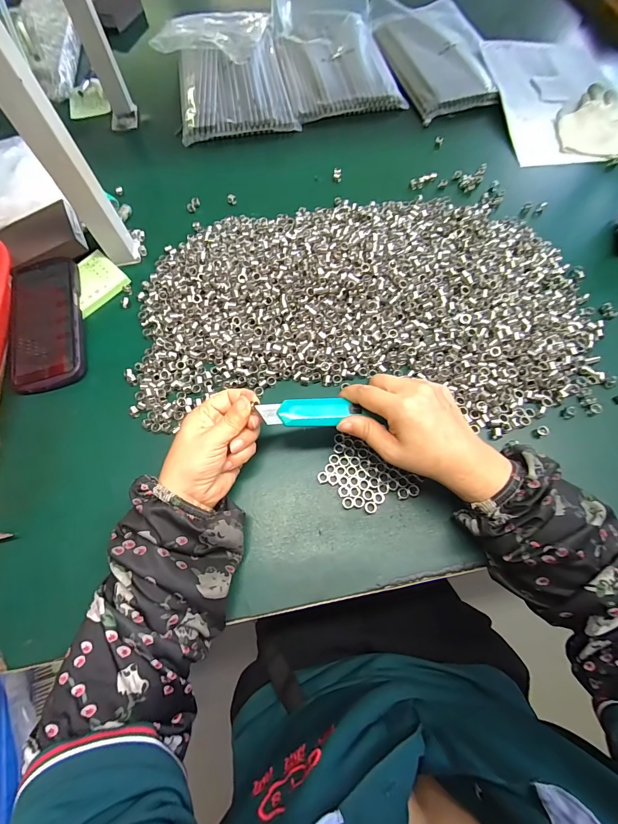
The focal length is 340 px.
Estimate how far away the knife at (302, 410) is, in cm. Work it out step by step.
Opposite edges: (258, 414), (362, 410)
True size across the line of sight ≈ 9.0 cm
Apparent size = √((362 − 258)² + (414 − 410)²) = 104 px
Depth = focal length × true size ÷ apparent size = 340 × 9.0 ÷ 104 = 29.4 cm
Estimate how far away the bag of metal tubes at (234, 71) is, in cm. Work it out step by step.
Opposite edges: (204, 13), (239, 136)
True size across the line of sight ≈ 22.0 cm
Apparent size = √((239 − 204)² + (136 − 13)²) = 128 px
Depth = focal length × true size ÷ apparent size = 340 × 22.0 ÷ 128 = 58.4 cm
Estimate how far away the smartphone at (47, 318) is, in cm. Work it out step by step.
Opposite edges: (38, 262), (49, 391)
True size across the line of sight ≈ 15.0 cm
Apparent size = √((49 − 38)² + (391 − 262)²) = 129 px
Depth = focal length × true size ÷ apparent size = 340 × 15.0 ÷ 129 = 39.5 cm
